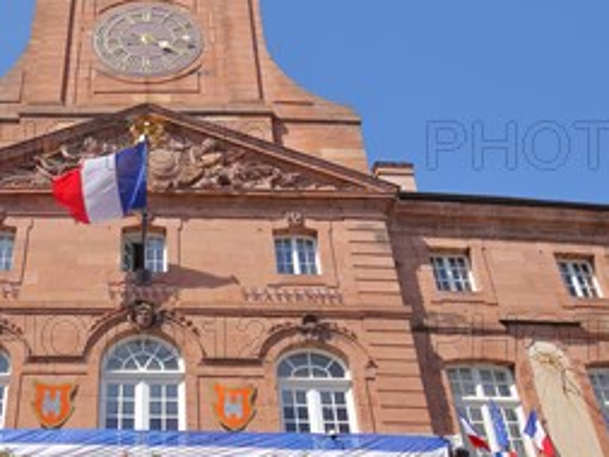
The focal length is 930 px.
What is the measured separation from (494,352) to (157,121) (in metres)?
9.43

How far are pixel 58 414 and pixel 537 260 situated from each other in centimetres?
1189

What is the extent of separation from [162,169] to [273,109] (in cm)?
380

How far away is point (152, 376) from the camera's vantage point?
61.6ft

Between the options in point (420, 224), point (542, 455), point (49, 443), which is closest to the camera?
point (49, 443)

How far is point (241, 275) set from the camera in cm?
2047

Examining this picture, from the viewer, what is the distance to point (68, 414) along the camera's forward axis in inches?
698

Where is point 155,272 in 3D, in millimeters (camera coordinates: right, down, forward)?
(-3318, 987, 20307)

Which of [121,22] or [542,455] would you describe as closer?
[542,455]

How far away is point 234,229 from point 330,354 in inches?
145

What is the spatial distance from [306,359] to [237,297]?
199cm

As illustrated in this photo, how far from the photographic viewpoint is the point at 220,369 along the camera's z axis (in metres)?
18.9

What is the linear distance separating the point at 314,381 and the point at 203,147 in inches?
251

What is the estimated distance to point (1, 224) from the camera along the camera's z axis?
20552 millimetres

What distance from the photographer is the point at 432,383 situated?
66.2 ft

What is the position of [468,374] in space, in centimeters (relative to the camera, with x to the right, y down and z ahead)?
(347, 314, 2075)

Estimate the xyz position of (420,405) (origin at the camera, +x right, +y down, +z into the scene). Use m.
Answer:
(2.25, 3.52, 19.00)

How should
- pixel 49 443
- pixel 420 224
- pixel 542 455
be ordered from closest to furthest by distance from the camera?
1. pixel 49 443
2. pixel 542 455
3. pixel 420 224

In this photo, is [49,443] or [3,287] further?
[3,287]

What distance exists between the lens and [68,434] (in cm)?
1598

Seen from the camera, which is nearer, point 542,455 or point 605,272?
point 542,455

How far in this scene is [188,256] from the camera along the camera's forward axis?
2057 centimetres

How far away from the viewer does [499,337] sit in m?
21.2
